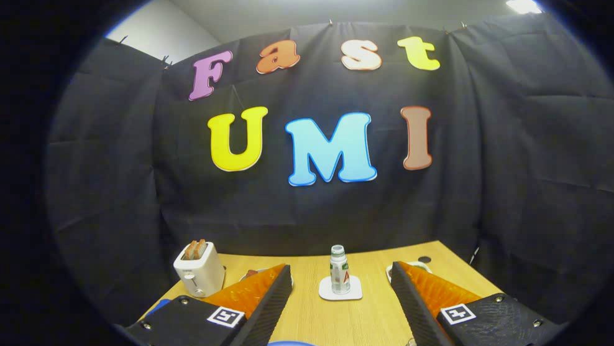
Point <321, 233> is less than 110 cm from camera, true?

yes

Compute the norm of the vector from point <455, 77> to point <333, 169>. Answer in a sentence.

A straight line from point <455, 77> to point <333, 169> would be 90.0 cm long.

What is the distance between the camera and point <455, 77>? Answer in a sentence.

The distance between the camera and point <455, 77> comes out to 77.1 cm.

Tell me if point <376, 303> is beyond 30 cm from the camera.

yes

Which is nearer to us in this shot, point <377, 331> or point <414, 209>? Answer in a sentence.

In the comparison between point <377, 331> and point <414, 209>, the closer to the camera is point <377, 331>.

